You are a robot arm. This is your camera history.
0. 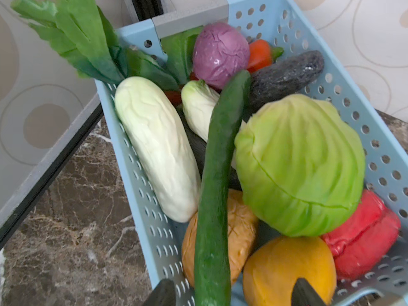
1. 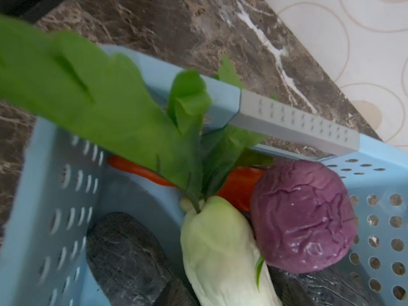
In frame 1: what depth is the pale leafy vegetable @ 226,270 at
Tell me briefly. About 103 mm from the camera.
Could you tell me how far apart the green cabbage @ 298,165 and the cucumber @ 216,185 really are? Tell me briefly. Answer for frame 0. About 65 mm, straight-line.
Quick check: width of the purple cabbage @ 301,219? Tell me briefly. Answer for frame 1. Around 50 mm across.
